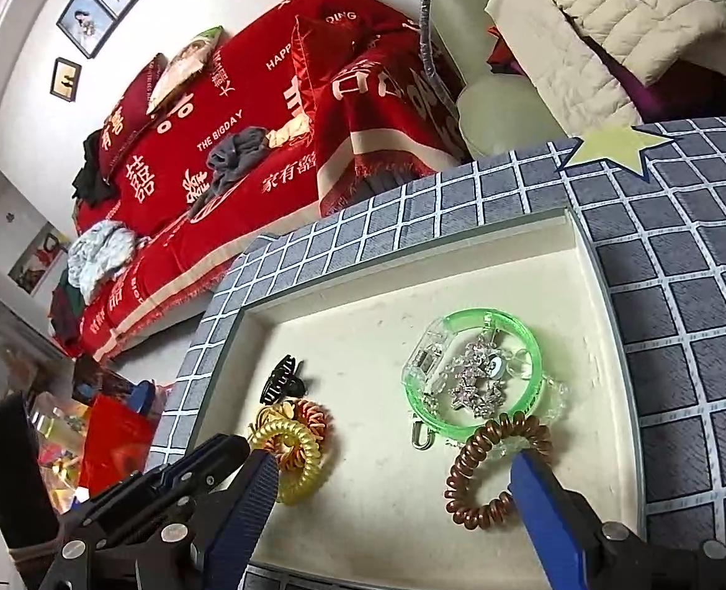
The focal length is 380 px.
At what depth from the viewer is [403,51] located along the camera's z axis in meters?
0.992

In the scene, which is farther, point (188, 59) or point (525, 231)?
point (188, 59)

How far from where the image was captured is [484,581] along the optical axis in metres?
0.131

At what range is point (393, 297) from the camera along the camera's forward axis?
291 mm

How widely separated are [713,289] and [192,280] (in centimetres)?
148.7

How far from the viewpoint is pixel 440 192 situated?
359 millimetres

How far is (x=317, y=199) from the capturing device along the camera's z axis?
3.297 ft

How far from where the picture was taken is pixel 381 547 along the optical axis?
0.167 m

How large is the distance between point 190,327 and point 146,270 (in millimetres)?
424

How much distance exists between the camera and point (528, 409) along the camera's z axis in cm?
16.6

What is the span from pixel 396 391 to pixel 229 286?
0.329 meters

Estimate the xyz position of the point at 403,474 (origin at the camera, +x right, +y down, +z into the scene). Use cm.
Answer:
(2.1, 9.7, 19.1)

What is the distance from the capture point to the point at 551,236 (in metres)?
0.228

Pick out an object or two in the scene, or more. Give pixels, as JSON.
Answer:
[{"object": "silvery chain", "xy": [471, 378]}, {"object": "brown spiral hair tie", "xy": [484, 471]}]

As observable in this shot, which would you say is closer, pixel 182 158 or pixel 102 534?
pixel 102 534

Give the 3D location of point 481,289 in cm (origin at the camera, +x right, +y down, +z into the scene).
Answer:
(8.0, -0.5, 25.0)

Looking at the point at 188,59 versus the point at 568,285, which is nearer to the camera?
the point at 568,285

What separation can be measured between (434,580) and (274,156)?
4.219ft
